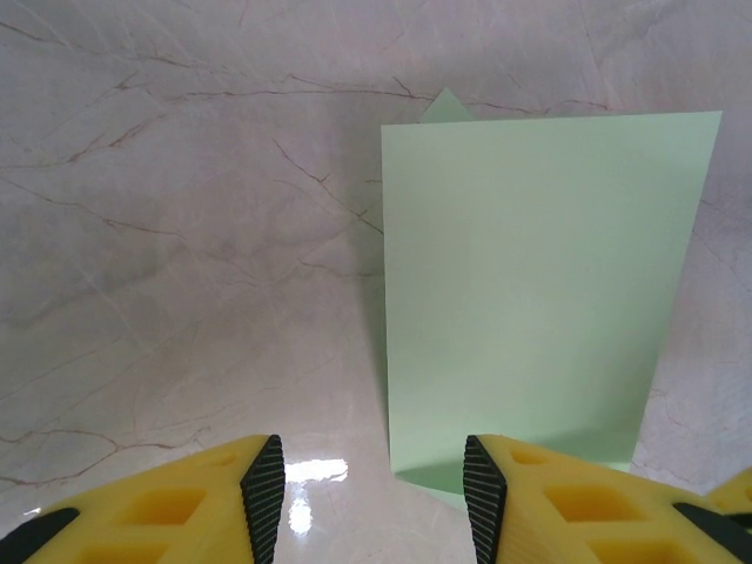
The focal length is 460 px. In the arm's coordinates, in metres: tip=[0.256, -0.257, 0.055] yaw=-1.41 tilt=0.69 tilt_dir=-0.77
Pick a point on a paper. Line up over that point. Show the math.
Paper: pixel (535, 270)
Spot straight below the gripper: (293, 405)
Gap right in the image ≈ 0.062 m
Gap up in the image ≈ 0.035 m
Image right, in the arm's axes = (cos(yaw), sin(yaw)) = (cos(-1.41), sin(-1.41)) = (0.160, -0.987)
Image up, in the arm's axes = (-sin(yaw), cos(yaw)) = (0.987, 0.160)
Move = gap right × image right + gap up × image up = 0.062 × (0.160, -0.987) + 0.035 × (0.987, 0.160) = (0.044, -0.056) m
New position = tip + move = (0.256, -0.257) + (0.044, -0.056) = (0.300, -0.313) m
Length of the move = √(0.044² + (-0.056)²) = 0.071 m
Lined up before the move (within 0.02 m)? 0.071 ≥ 0.02, so no
